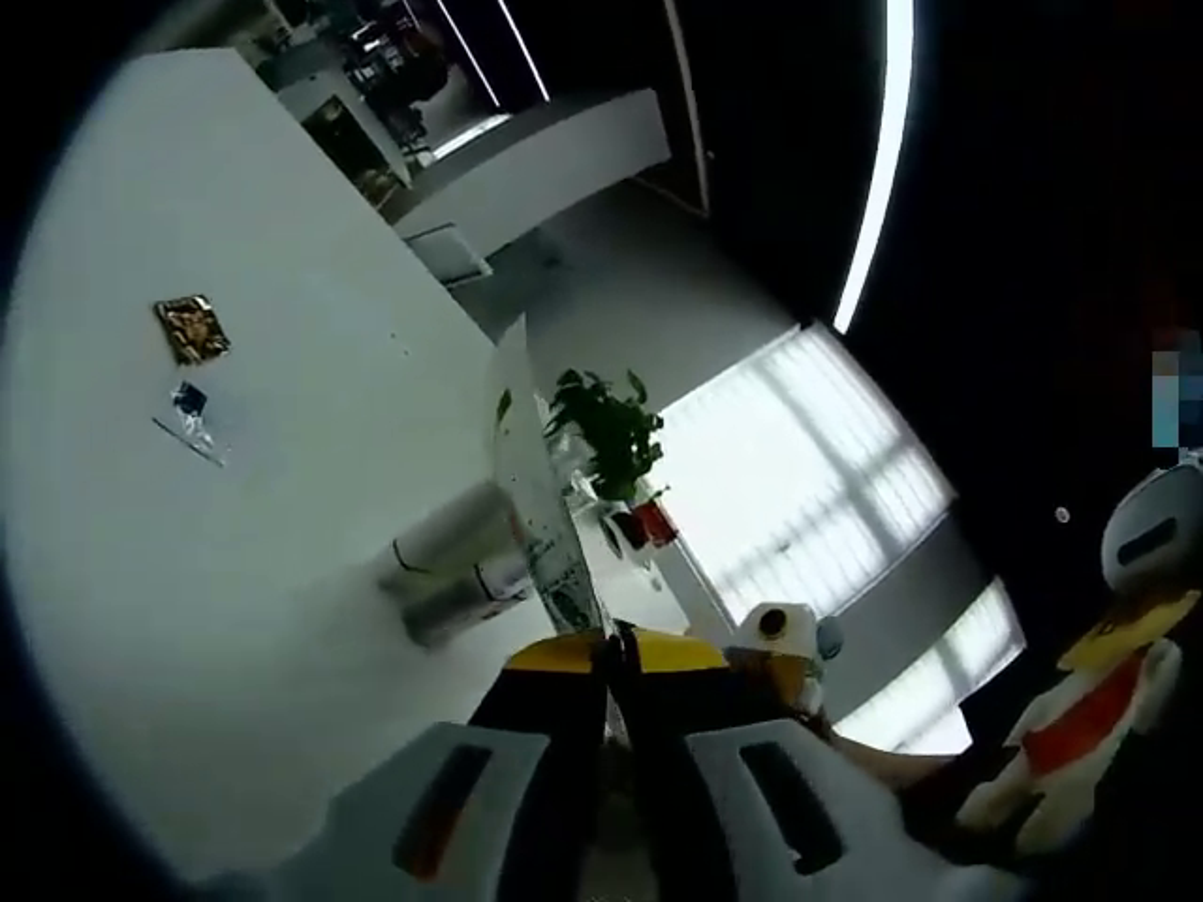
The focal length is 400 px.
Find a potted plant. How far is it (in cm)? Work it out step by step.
Pixel: (611, 423)
Opposite edges: (564, 373), (647, 472)
Size in the image = √((647 − 564)² + (472 − 373)²) = 129 px
Physical size ≈ 36.0 cm
Depth = focal length × physical size / size in the image = 400 × 36.0 / 129 = 111.6 cm
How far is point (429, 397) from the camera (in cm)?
55.1
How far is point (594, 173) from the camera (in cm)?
252.6
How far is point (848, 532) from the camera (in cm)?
218.9
